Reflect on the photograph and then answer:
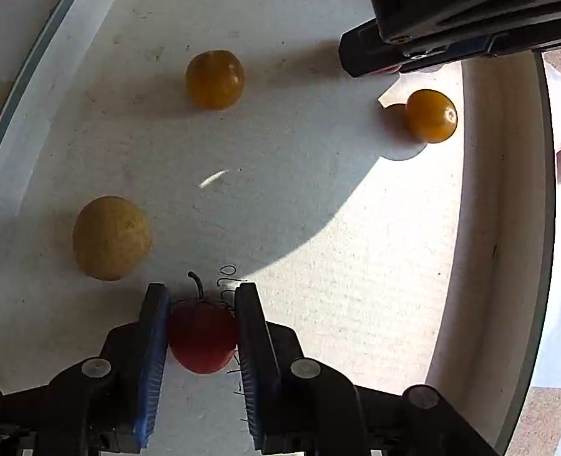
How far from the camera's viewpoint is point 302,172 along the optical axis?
14.4cm

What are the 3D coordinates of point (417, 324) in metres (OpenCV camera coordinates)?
(0.057, 0.039, 0.147)

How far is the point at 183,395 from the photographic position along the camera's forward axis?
0.124m

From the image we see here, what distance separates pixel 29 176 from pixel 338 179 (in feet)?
0.388

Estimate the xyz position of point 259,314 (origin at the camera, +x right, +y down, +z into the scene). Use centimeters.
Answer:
(-0.5, 2.4, 10.3)

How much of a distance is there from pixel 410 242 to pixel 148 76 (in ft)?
0.406

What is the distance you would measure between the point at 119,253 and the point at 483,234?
0.153 m

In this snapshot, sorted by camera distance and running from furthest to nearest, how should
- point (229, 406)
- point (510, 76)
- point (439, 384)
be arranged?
point (510, 76)
point (439, 384)
point (229, 406)

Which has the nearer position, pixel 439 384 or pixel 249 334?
pixel 249 334

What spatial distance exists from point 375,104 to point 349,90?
0.013 metres

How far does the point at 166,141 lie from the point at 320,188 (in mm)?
60

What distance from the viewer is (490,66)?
18.0 cm

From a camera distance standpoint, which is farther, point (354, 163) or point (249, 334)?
point (354, 163)

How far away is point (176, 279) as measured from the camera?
0.128 meters

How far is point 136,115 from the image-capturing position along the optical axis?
0.437ft

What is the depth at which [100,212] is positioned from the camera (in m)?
0.105

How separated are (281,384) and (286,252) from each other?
0.210 feet

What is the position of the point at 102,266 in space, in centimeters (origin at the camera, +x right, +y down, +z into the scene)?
(-5.2, 1.2, 10.6)

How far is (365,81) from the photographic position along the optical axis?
0.157 meters

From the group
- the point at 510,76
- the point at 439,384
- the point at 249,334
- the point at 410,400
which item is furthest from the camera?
the point at 510,76

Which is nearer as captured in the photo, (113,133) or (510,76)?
(113,133)

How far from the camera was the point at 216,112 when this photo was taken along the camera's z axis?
14.0 centimetres

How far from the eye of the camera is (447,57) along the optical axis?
5.05 inches
